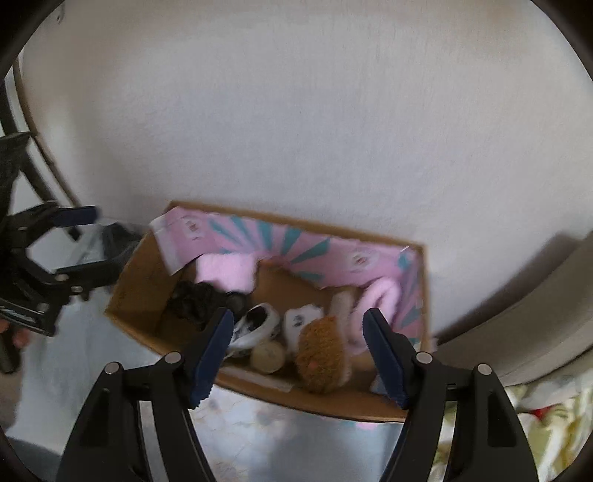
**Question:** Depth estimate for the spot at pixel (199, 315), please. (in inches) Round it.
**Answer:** Looks like 10 in.

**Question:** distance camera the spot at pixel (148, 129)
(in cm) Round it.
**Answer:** Estimated at 19 cm.

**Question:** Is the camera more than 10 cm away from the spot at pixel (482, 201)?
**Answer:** yes

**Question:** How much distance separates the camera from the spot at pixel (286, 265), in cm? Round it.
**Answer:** Close to 28 cm.

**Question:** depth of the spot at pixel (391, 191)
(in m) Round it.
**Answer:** That's 0.18 m.

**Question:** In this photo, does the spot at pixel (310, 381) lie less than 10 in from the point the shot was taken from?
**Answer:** yes

